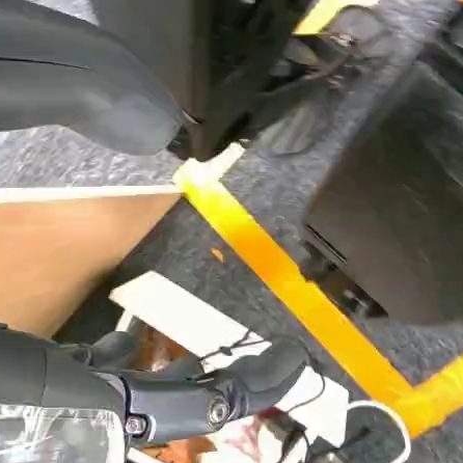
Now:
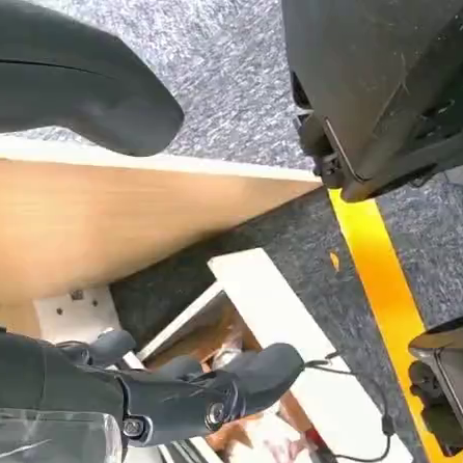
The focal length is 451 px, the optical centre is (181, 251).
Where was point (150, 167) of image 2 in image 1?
[33, 200]
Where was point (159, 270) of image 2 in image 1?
[66, 333]
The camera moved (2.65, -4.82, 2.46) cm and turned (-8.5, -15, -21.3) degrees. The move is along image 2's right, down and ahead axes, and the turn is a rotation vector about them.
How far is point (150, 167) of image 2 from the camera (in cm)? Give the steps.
Match in image 1: (33, 200)
Lens distortion: small
Corrected for the turn = (33, 200) rotated by (8.5, 15, 21.3) degrees = (191, 107)
Disparity in y = 107 - 167 = -60 px
Pixels from centre = 107 - 251 = -144 px
Depth = (focal length · move down - pixels from centre · move ahead) / disparity = (451 · (-4.82) - (-144) · 2.46) / (-60) = (-2173.82 - (-354.24)) / (-60) = -1819.58 / (-60) = 30.3 cm
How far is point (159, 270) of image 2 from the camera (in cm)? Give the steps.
Match in image 1: (66, 333)
Lens distortion: small
Corrected for the turn = (66, 333) rotated by (8.5, 15, 21.3) degrees = (176, 241)
Disparity in y = 241 - 270 = -29 px
Pixels from centre = 241 - 251 = -10 px
Depth = (focal length · move down - pixels from centre · move ahead) / disparity = (451 · (-4.82) - (-10) · 2.46) / (-29) = (-2173.82 - (-24.6)) / (-29) = -2149.22 / (-29) = 74.1 cm
